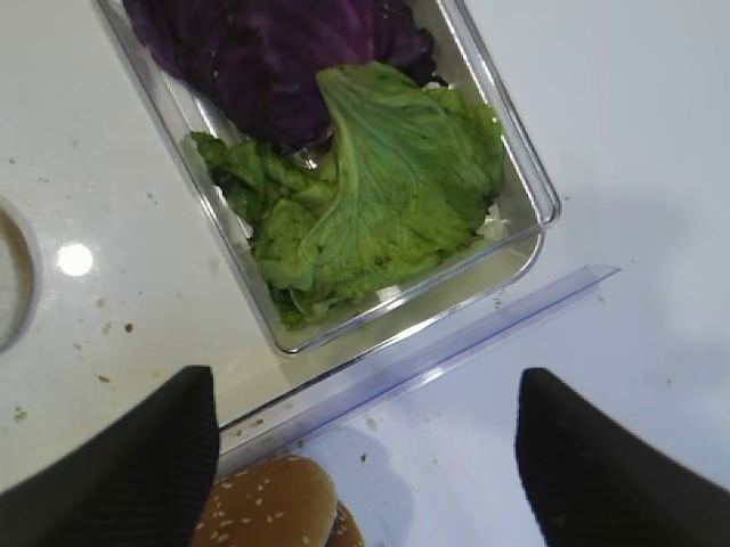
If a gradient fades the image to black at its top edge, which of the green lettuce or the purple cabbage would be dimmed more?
The purple cabbage.
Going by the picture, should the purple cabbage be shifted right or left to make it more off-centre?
Left.
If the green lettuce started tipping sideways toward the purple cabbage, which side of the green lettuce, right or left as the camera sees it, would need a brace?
Left.
